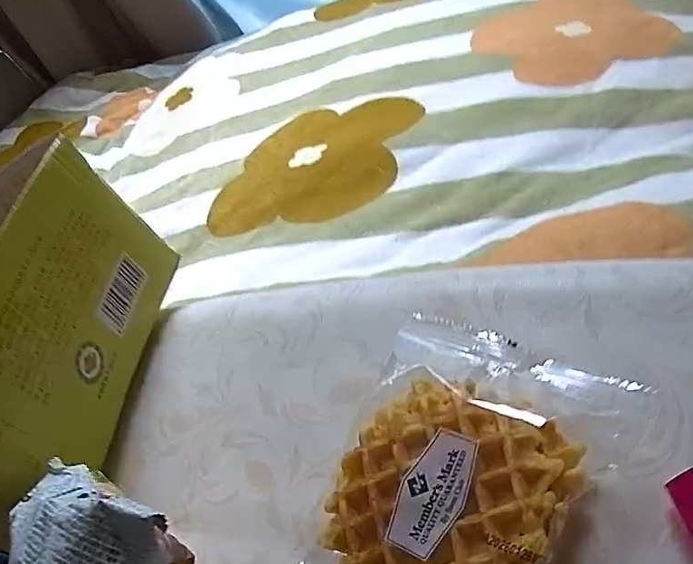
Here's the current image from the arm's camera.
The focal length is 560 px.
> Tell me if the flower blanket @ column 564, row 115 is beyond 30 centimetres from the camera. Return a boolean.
true
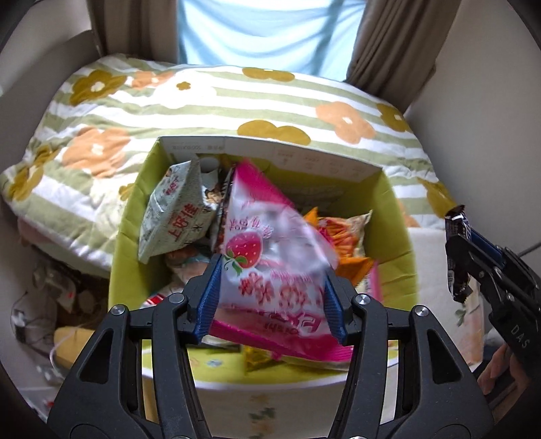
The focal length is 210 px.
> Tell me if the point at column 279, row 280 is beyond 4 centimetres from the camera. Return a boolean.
true
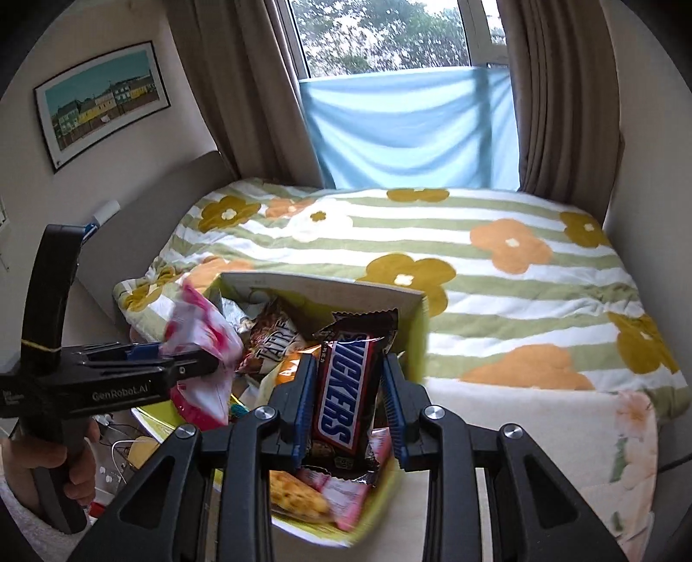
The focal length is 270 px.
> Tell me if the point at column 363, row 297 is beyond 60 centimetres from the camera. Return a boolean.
false
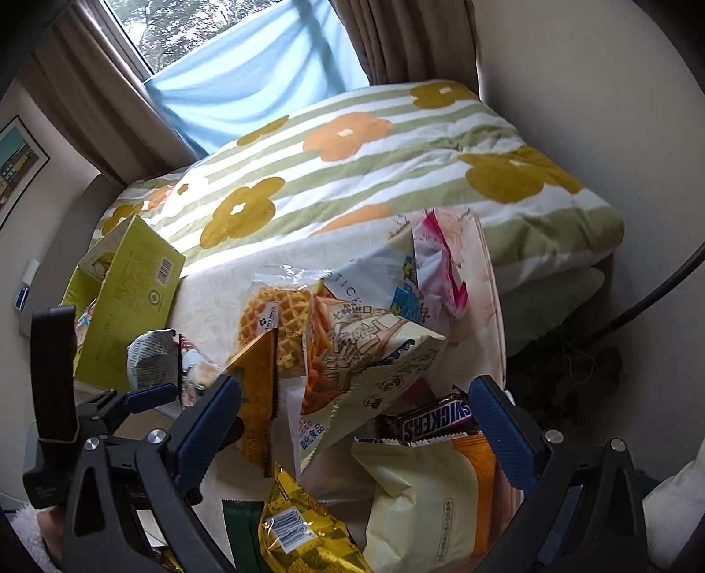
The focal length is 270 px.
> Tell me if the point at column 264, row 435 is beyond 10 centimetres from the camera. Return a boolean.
true
